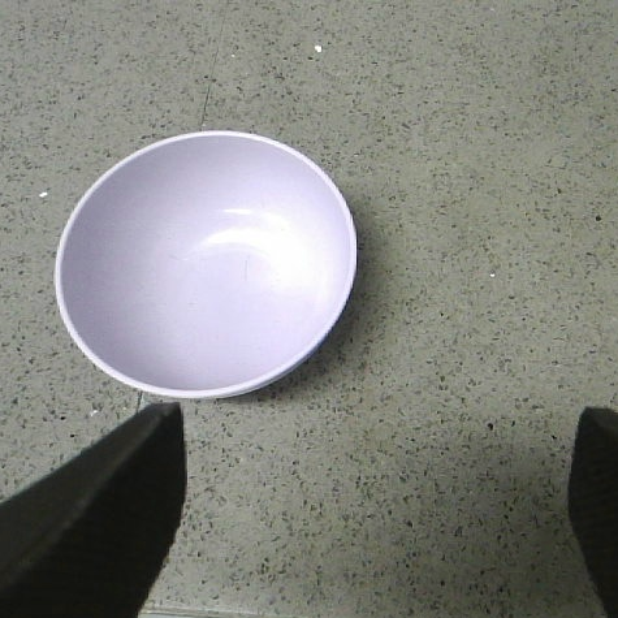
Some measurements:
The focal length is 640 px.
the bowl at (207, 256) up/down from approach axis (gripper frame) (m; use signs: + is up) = -0.033
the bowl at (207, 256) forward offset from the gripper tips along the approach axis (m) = 0.222
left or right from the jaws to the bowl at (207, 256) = left
